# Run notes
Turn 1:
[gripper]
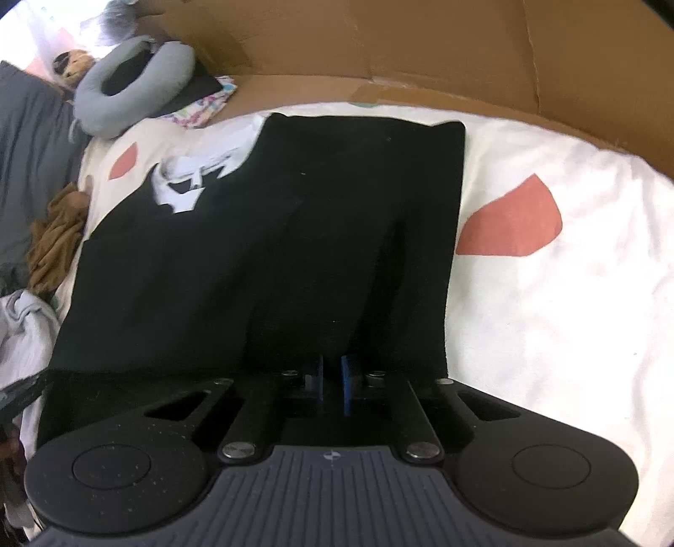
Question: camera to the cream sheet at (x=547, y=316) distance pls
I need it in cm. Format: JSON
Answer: {"answer_cm": 14.5}

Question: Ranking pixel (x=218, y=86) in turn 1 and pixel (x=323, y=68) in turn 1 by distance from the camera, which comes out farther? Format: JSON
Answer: {"answer": "pixel (x=218, y=86) in turn 1"}

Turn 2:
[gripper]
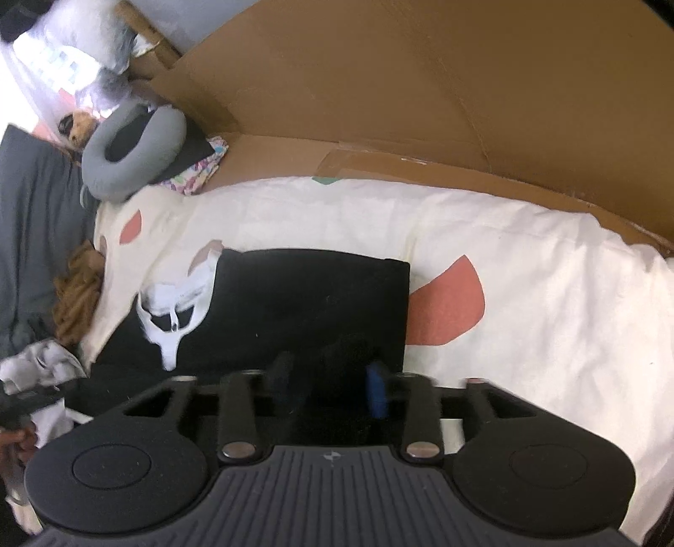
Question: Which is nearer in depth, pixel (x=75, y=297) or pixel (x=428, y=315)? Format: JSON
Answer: {"answer": "pixel (x=428, y=315)"}

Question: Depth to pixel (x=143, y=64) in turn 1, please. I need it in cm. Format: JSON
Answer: {"answer_cm": 41.1}

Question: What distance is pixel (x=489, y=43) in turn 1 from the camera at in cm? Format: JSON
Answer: {"answer_cm": 18.2}

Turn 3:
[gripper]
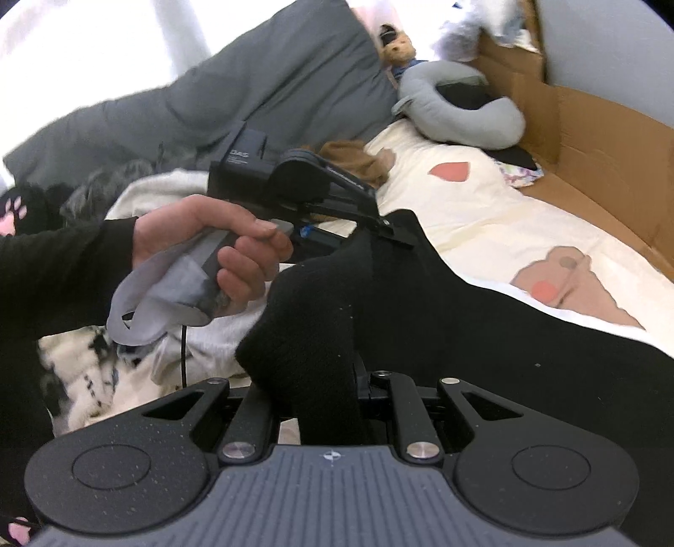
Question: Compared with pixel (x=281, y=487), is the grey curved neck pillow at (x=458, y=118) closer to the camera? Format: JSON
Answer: {"answer": false}

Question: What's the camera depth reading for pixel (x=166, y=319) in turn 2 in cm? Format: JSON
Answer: {"answer_cm": 35.1}

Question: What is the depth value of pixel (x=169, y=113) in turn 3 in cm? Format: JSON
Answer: {"answer_cm": 56.3}

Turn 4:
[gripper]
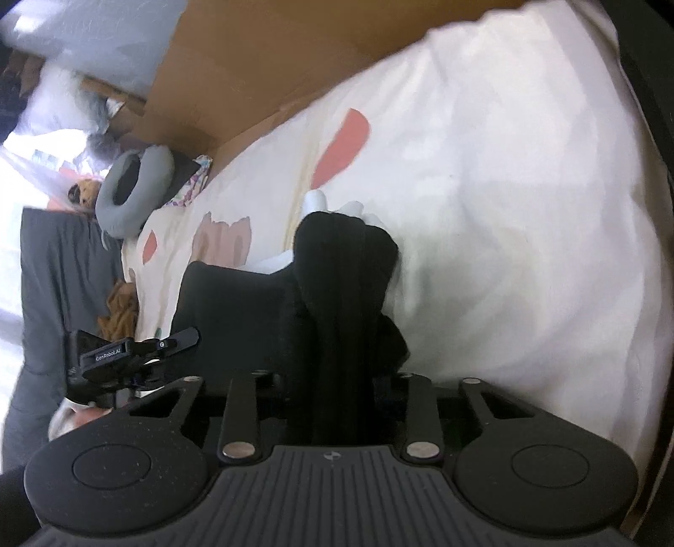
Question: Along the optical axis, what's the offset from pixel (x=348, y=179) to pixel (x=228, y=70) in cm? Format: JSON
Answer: {"answer_cm": 13.5}

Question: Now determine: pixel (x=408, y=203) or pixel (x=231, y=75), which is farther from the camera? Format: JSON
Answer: {"answer": "pixel (x=231, y=75)"}

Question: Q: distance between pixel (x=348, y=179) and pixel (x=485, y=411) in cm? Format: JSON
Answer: {"answer_cm": 18.5}

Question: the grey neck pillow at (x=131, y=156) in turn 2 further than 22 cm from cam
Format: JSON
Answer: {"answer": true}

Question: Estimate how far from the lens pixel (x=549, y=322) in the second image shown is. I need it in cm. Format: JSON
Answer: {"answer_cm": 15.5}

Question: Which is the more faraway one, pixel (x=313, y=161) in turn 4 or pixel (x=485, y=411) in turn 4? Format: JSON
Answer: {"answer": "pixel (x=313, y=161) in turn 4"}

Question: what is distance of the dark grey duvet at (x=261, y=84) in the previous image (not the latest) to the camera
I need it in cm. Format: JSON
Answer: {"answer_cm": 57.7}

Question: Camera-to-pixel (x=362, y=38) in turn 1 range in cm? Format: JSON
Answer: {"answer_cm": 27.4}

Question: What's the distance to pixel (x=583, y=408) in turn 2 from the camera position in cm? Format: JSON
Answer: {"answer_cm": 12.2}

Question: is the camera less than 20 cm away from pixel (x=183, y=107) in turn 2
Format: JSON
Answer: {"answer": false}

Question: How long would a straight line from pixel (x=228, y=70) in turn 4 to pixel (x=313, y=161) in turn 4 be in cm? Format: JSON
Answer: {"answer_cm": 25.4}

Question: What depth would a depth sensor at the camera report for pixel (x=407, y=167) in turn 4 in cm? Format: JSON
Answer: {"answer_cm": 17.3}

